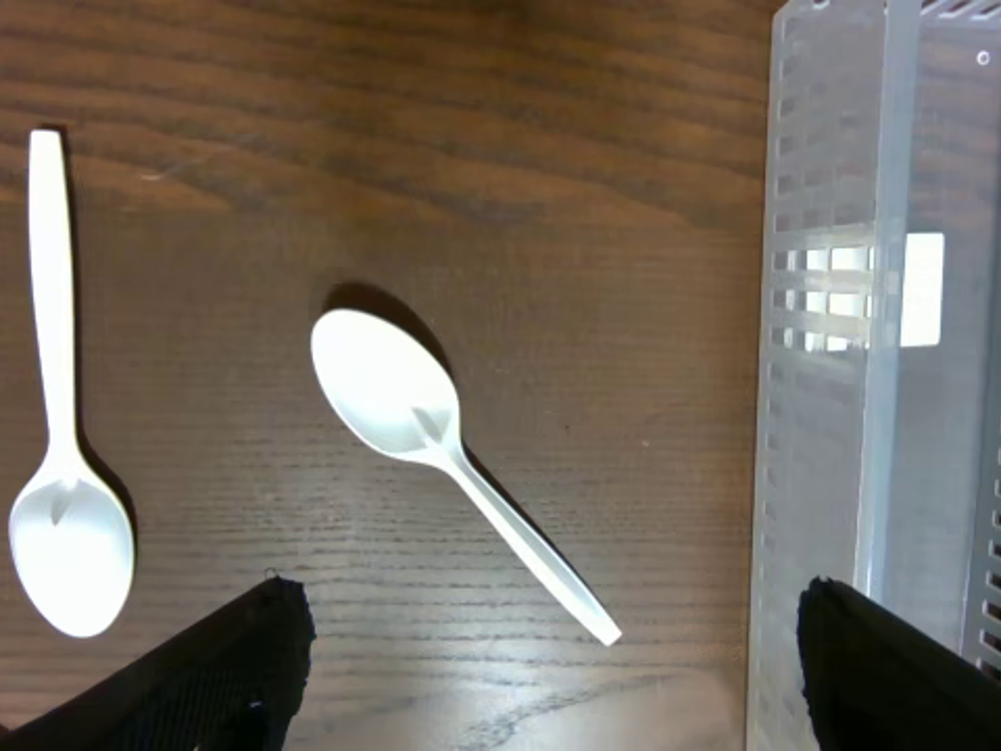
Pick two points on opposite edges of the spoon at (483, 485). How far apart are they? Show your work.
True span ≈ 14.8 cm
Edge pixels: (319, 320), (593, 595)
Span in pixels = √((593 - 319)² + (595 - 320)²) = 388 px
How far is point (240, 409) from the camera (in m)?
0.237
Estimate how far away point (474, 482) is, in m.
0.252
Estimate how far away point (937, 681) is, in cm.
6.5
